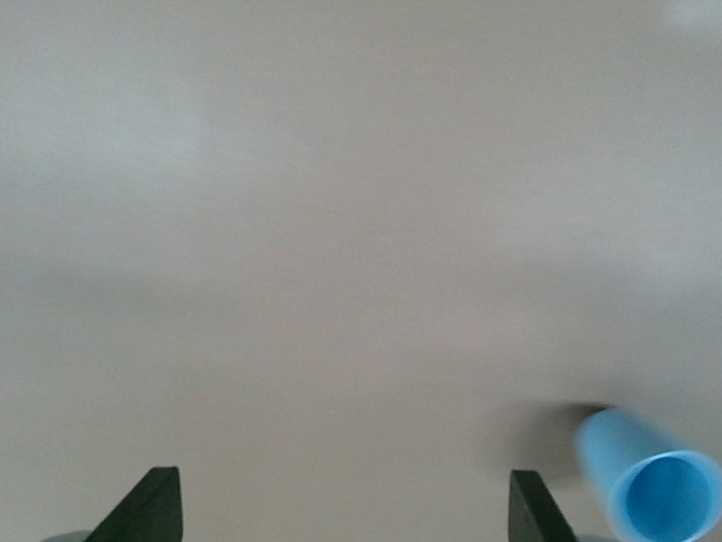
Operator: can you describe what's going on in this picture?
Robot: a camera looks down at a plain, greyish surface with soft reflections on it. a light blue, hollow, cup-like object is in the bottom right corner, casting a shadow. two dark gripper fingers poke in from the bottom edge.
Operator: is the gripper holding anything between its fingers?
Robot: no, nothing's between them
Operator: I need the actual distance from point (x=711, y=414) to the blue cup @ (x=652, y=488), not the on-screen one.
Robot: 11.4 centimeters.
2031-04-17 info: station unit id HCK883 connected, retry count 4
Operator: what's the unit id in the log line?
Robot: HCK883
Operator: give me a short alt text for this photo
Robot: a mostly bare grey surface with a blue cup-like object near two dark gripper fingers.
